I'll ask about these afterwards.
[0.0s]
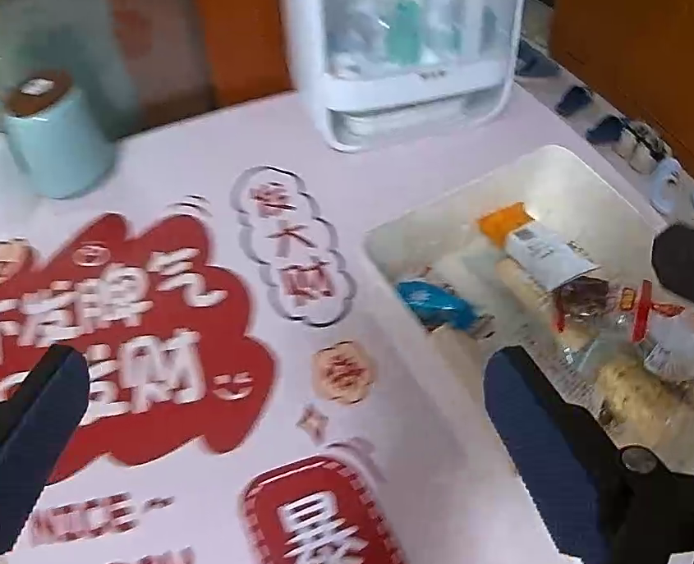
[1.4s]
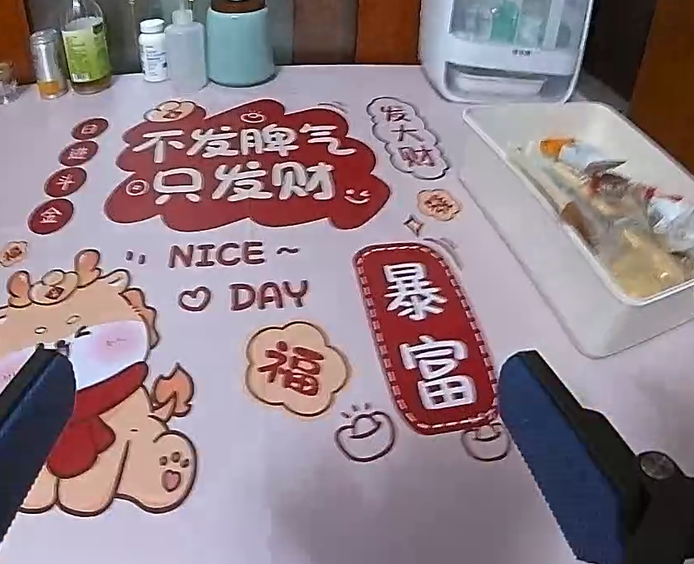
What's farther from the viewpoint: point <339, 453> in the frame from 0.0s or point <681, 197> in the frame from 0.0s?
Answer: point <681, 197> in the frame from 0.0s
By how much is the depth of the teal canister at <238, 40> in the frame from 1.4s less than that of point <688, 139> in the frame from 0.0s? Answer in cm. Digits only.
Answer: 86.2
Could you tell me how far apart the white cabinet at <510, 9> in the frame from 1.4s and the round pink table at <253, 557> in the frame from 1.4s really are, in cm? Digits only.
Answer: 75.1
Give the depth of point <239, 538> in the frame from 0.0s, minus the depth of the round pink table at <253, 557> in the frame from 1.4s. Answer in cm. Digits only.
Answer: 4.8
